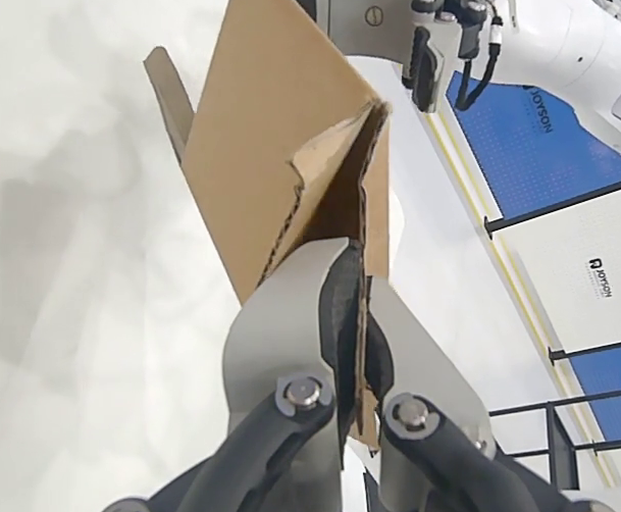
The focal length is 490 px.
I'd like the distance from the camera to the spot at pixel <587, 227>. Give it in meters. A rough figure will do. 3.1 meters
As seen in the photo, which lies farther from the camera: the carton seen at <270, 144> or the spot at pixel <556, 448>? The spot at pixel <556, 448>
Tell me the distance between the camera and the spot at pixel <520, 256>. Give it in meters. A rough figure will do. 3.4 meters
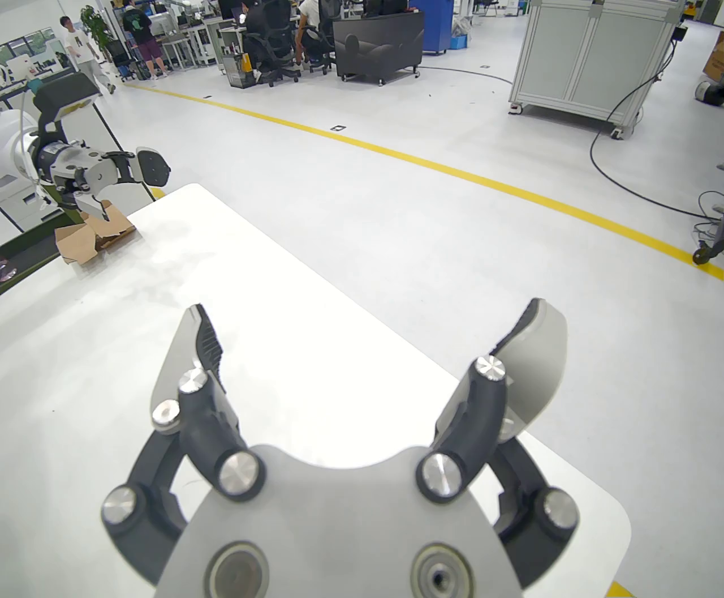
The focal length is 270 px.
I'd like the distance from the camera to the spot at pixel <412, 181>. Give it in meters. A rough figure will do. 1.8 meters
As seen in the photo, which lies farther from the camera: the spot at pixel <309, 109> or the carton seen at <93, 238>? The spot at pixel <309, 109>
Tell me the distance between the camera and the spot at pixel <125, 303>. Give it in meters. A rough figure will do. 0.5 meters
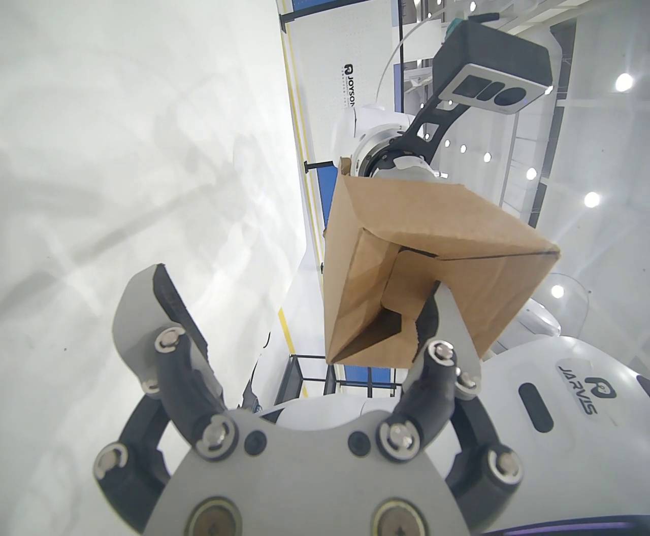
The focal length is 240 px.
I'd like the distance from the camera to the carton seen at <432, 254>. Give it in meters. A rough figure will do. 0.1 meters
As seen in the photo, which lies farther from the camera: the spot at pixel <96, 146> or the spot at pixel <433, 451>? The spot at pixel <433, 451>
